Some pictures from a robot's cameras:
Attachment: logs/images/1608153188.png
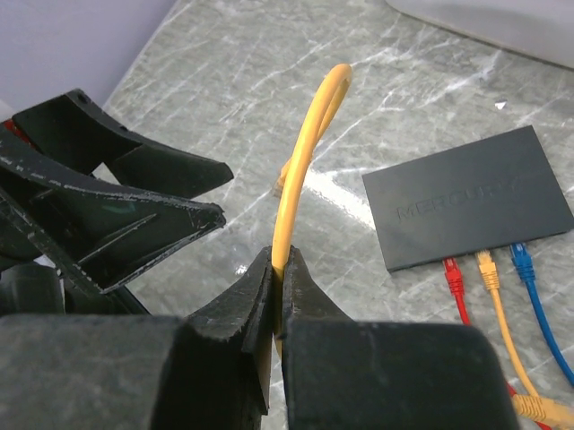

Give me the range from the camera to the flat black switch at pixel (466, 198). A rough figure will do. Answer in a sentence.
From where the picture was taken, the flat black switch at pixel (466, 198) is about 0.32m away.
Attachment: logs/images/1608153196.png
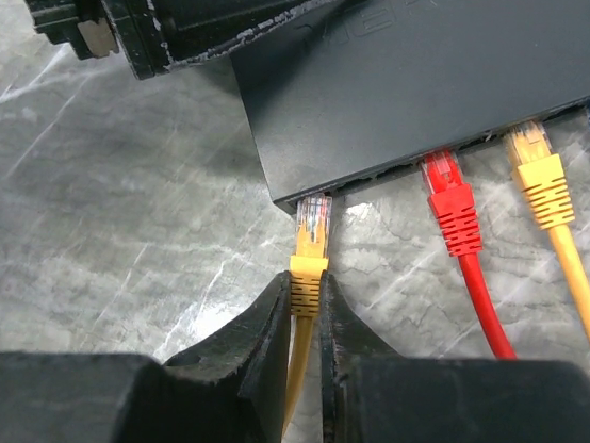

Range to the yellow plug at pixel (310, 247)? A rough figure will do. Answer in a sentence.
The scene depth at the yellow plug at pixel (310, 247) is 0.15m.
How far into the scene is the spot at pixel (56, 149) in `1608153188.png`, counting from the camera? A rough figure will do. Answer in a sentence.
From where the picture was taken, the spot at pixel (56, 149) in `1608153188.png` is about 0.22m away.
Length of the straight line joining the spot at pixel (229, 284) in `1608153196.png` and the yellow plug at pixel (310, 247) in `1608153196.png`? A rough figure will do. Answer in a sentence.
The Euclidean distance from the spot at pixel (229, 284) in `1608153196.png` to the yellow plug at pixel (310, 247) in `1608153196.png` measures 0.04m.
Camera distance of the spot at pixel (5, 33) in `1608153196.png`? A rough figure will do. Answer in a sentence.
The picture puts the spot at pixel (5, 33) in `1608153196.png` at a depth of 0.20m.
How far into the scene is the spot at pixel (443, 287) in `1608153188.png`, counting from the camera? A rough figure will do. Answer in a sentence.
The spot at pixel (443, 287) in `1608153188.png` is at a depth of 0.33m.
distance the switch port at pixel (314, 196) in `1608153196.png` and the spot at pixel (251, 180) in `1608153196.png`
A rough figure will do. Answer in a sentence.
The real-world distance between the switch port at pixel (314, 196) in `1608153196.png` and the spot at pixel (251, 180) in `1608153196.png` is approximately 0.03m.
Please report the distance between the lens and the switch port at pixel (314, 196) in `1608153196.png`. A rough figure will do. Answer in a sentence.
The depth of the switch port at pixel (314, 196) in `1608153196.png` is 0.15m.
